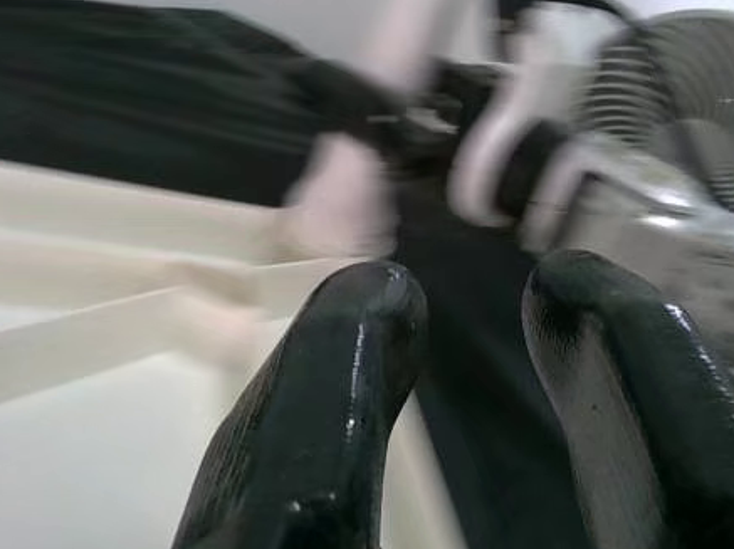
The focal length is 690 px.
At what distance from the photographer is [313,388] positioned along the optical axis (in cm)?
6.7

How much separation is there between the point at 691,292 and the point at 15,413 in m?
0.25

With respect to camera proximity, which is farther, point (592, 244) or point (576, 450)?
point (592, 244)

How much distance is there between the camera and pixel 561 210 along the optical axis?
28.3 centimetres

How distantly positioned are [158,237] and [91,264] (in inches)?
1.68

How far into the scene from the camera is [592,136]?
0.936 feet

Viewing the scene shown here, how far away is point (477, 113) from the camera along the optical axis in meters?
0.30

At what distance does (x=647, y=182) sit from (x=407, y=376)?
0.21 m

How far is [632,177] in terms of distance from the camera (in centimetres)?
26.8

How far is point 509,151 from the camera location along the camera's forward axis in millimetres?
292

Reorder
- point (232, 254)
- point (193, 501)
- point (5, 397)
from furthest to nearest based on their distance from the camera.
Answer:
point (232, 254) > point (5, 397) > point (193, 501)

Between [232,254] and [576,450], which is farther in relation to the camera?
[232,254]

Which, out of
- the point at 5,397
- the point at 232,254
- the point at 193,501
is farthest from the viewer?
the point at 232,254

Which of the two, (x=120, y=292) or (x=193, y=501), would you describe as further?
(x=120, y=292)

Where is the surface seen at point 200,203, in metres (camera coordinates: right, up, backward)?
(-0.083, 0.035, -0.350)

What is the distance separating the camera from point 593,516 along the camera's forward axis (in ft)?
0.24

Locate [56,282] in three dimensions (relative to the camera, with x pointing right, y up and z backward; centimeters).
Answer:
(-12.9, -0.3, -29.5)

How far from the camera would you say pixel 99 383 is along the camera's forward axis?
0.27 m

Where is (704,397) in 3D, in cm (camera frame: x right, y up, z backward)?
(3.1, -1.1, -6.1)

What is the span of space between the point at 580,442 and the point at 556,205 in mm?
217

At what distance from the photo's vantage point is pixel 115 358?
280 mm

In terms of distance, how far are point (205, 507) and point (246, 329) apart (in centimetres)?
25.2

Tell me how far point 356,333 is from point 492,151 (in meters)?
0.23
